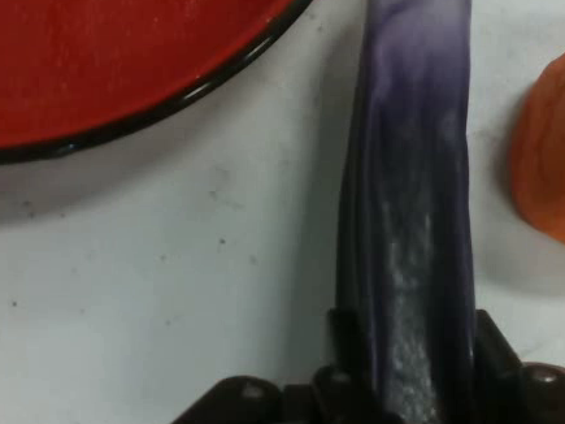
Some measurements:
Find which of point (29, 64) and the eggplant at (414, 187) lies farther from the camera.

point (29, 64)

How far away does point (409, 366) sit from the point where this was shot (cm)? Just the number.

15.9

If you stretched a string from point (422, 371) straight to the eggplant at (414, 187), how long would it be (cm)? Just the number.

4.0

What depth would a depth sensor at the camera report for point (394, 280) (cm)? Just the number.

16.6

